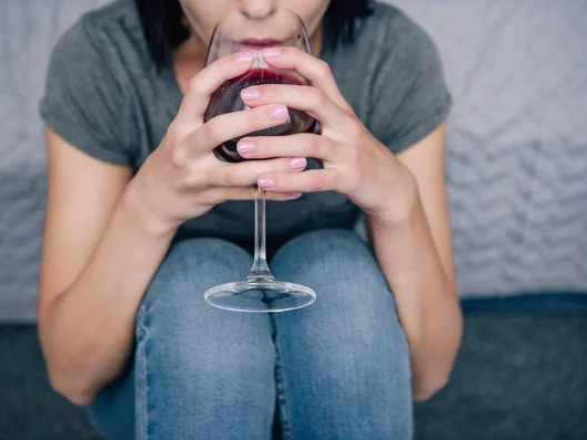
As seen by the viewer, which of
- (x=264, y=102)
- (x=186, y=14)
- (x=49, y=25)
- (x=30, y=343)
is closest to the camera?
(x=264, y=102)

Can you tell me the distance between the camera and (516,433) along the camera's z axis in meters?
1.24

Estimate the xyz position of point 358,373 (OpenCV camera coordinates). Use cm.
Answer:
(7, 16, 66)

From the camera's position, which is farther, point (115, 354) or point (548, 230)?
point (548, 230)

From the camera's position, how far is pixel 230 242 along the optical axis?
2.71 ft

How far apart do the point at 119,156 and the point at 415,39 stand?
404 mm

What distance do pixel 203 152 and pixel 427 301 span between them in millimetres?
342

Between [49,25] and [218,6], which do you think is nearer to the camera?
[218,6]

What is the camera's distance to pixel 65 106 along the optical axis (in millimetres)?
760

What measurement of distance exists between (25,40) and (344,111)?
0.78 m

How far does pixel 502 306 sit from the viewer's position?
1393 millimetres

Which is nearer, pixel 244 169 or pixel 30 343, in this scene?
pixel 244 169

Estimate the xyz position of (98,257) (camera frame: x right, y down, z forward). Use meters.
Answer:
(-0.20, 0.04, 0.68)

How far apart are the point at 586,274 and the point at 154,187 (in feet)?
3.37

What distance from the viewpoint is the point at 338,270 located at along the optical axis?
2.31 ft

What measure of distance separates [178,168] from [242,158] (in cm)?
6

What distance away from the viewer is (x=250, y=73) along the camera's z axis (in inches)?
22.1

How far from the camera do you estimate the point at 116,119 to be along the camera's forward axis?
2.60 feet

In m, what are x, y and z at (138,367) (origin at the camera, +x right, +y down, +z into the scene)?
(-0.16, 0.15, 0.66)

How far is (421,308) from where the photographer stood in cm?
75

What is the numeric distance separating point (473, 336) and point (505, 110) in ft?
1.62

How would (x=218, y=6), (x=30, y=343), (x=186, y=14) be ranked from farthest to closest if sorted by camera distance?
1. (x=30, y=343)
2. (x=186, y=14)
3. (x=218, y=6)

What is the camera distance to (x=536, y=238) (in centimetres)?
128
